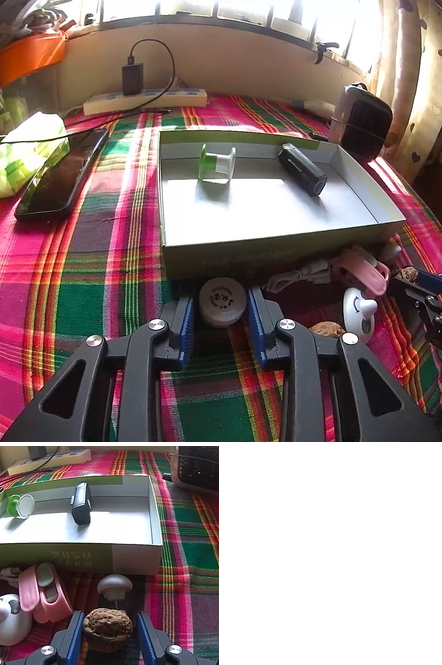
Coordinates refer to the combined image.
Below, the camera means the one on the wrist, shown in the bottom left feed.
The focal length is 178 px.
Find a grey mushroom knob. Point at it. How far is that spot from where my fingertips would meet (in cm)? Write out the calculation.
Where the fingertips would meet: pixel (110, 619), depth ≈ 12.9 cm
Grey mushroom knob: pixel (114, 586), depth ≈ 12.2 cm
Forward = object depth − fingertip depth = 12.2 − 12.9 = -0.7 cm
Right of the fingertips ≈ 0.3 cm
Down from the fingertips ≈ -2.6 cm
Total distance = √(forward² + right² + down²) = √((-0.7)² + 0.3² + (-2.6)²) = 2.7 cm
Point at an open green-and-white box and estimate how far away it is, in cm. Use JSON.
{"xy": [23, 557], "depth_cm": 15.0}
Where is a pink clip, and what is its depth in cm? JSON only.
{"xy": [43, 597], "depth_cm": 11.9}
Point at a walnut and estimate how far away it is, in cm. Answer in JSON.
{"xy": [107, 632], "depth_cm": 10.1}
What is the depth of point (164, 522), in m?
0.200
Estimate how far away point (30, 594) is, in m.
0.120
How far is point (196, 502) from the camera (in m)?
0.229
